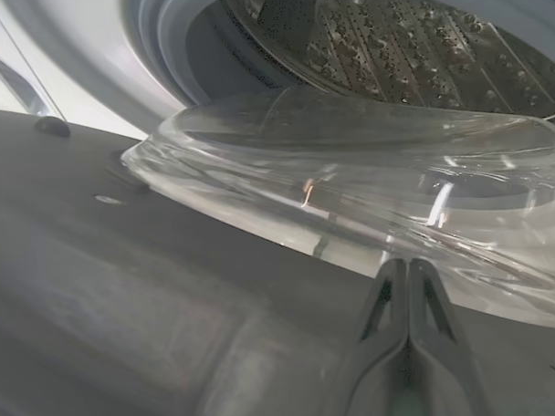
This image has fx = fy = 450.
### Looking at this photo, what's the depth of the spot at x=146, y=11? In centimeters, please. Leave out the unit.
23.2

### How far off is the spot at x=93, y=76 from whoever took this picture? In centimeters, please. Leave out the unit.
32.6

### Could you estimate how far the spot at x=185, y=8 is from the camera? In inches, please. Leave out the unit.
8.5

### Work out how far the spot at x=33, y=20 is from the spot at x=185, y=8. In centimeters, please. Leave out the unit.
10.5

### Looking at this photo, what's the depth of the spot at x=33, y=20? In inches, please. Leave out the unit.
10.8

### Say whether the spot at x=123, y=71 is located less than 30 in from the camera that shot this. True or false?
True.

